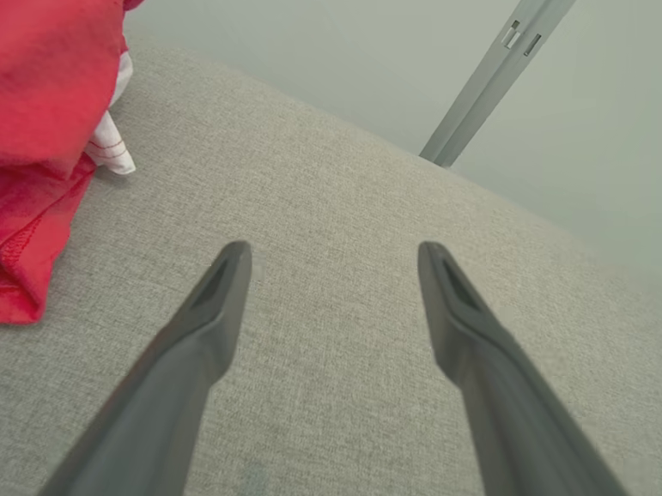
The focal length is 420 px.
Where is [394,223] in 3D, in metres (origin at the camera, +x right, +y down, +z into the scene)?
(0.046, -0.018, 0.308)

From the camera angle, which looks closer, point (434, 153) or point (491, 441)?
point (491, 441)

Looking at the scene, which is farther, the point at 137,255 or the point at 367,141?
the point at 367,141

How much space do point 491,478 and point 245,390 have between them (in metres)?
0.13

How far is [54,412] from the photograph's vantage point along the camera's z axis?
0.481 ft

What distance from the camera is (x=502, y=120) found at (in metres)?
0.72

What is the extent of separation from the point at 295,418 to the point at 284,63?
0.64 meters

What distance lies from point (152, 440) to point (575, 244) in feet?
1.61

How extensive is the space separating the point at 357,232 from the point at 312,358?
0.11 metres

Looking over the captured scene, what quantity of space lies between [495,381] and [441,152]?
74.6cm

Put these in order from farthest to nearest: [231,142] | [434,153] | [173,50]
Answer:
1. [434,153]
2. [173,50]
3. [231,142]

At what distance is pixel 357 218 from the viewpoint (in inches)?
11.56

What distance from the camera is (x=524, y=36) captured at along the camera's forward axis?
0.63m

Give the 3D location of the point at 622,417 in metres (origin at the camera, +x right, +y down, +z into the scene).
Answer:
(0.184, 0.107, 0.267)

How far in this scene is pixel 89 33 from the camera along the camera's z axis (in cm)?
17.5

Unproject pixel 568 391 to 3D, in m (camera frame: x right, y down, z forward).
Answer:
(0.147, 0.089, 0.262)

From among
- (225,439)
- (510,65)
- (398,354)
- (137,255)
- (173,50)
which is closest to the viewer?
(225,439)

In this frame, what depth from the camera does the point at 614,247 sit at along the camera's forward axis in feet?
2.82

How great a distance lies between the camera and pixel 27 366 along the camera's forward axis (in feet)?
0.50

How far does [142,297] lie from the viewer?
7.37 inches

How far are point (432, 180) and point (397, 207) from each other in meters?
0.10

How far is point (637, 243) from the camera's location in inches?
33.42

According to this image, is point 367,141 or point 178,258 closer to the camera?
point 178,258
